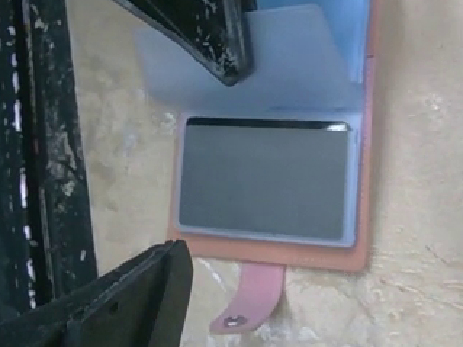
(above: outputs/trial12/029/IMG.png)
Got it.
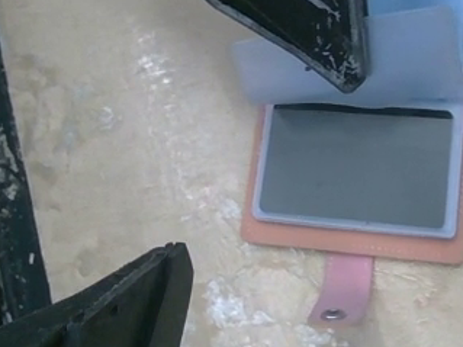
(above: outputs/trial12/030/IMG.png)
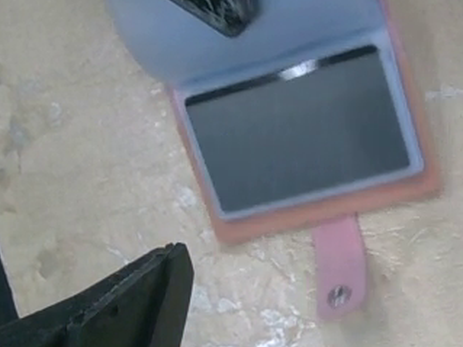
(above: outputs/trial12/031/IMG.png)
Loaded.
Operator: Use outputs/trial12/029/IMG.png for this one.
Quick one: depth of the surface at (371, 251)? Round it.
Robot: 30cm
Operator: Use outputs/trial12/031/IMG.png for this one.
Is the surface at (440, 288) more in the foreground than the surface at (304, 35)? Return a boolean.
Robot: False
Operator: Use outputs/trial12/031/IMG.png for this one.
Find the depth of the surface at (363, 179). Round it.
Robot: 26cm
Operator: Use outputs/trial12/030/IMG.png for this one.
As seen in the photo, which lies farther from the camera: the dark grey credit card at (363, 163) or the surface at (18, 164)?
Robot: The surface at (18, 164)
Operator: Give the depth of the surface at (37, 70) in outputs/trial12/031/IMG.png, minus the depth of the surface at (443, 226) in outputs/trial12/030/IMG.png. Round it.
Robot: 7cm
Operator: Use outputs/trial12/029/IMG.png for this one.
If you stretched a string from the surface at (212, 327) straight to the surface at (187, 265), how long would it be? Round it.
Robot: 17cm
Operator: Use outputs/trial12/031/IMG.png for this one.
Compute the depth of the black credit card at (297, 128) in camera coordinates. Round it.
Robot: 26cm
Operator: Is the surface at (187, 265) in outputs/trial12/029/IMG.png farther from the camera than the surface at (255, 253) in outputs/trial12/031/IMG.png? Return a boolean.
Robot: False
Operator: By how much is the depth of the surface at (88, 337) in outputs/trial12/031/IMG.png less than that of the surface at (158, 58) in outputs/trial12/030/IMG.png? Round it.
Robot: 25cm
